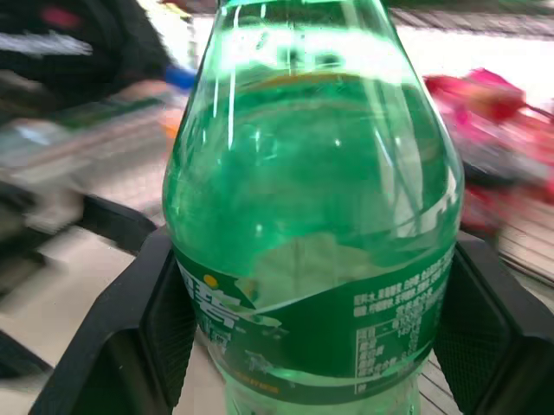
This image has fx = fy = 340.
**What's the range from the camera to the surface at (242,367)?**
6.3cm

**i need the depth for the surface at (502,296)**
6.1cm

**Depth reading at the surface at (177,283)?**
6.8cm

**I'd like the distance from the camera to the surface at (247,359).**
6.2cm

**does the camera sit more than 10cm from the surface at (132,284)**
nope

